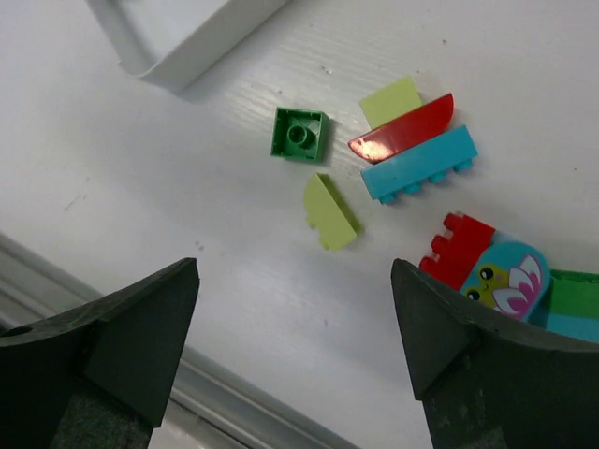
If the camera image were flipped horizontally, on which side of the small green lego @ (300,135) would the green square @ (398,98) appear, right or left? Left
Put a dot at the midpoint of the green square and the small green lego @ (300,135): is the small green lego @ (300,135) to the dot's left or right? Left
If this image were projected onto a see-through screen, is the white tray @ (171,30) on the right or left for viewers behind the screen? Right
